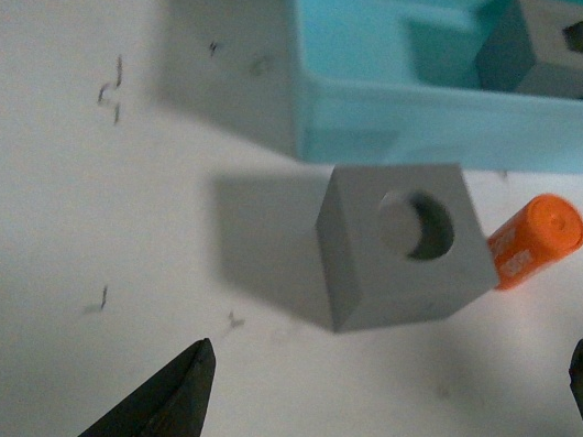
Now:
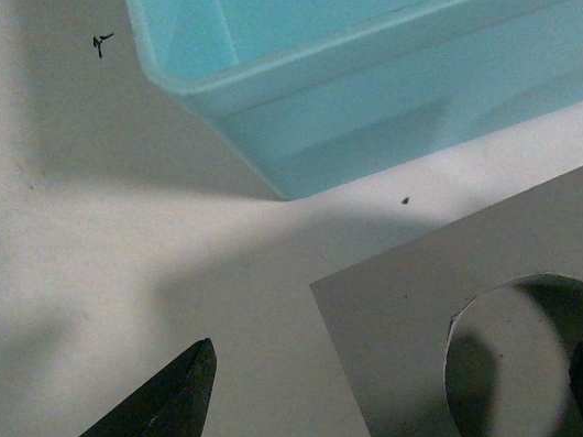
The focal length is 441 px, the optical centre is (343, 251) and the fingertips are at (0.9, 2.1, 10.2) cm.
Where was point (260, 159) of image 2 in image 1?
[312, 124]
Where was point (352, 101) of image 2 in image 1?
[364, 113]
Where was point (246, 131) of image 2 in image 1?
[317, 107]
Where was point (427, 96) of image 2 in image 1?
[392, 127]
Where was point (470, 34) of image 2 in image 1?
[417, 105]
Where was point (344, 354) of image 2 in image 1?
[343, 193]
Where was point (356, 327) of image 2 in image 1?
[350, 185]
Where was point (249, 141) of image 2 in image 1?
[315, 112]
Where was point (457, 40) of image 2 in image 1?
[412, 105]
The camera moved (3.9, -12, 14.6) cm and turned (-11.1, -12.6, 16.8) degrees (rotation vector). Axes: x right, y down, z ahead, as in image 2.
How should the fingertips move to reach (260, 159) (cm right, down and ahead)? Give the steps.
Same point in image 1: (312, 124)
Lens distortion: small
With the camera's turn undone = (312, 124) rotated by (11.1, 12.6, -16.8) degrees = (358, 27)
Parallax in y = 27 - 159 = -132 px
Pixels from centre = 27 - 251 = -224 px
Depth = (focal length · move down - pixels from centre · move ahead) / parallax = (441 · (-12) - (-224) · 14.6) / (-132) = (-5292 - (-3270.4)) / (-132) = -2021.6 / (-132) = 15.3 cm
Right of the camera = (x - centre x) · depth / focal length = (260 - 343) · 15.3 / 441 = -2.9 cm
Down from the camera = (y - centre y) · depth / focal length = (159 - 251) · 15.3 / 441 = -3.2 cm
From the fingertips = (right, down, depth) - fingertips = (-2.9, -3.2, 15.3) - (0.9, 2.1, 10.2) = (-3.8, -5.3, 5.1) cm
Between the fingers? no
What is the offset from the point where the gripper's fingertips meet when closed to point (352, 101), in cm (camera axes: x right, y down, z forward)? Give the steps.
Same point in image 1: (364, 113)
Lens distortion: small
With the camera's turn undone = (364, 113) rotated by (11.1, 12.6, -16.8) degrees = (409, -8)
Parallax in y = -8 - 101 = -109 px
Pixels from centre = -8 - 251 = -259 px
Depth = (focal length · move down - pixels from centre · move ahead) / parallax = (441 · (-12) - (-259) · 14.6) / (-109) = (-5292 - (-3781.4)) / (-109) = -1510.6 / (-109) = 13.9 cm
Right of the camera = (x - centre x) · depth / focal length = (352 - 343) · 13.9 / 441 = 0.3 cm
Down from the camera = (y - centre y) · depth / focal length = (101 - 251) · 13.9 / 441 = -4.7 cm
From the fingertips = (right, down, depth) - fingertips = (0.3, -4.7, 13.9) - (0.9, 2.1, 10.2) = (-0.6, -6.8, 3.7) cm
Between the fingers? no
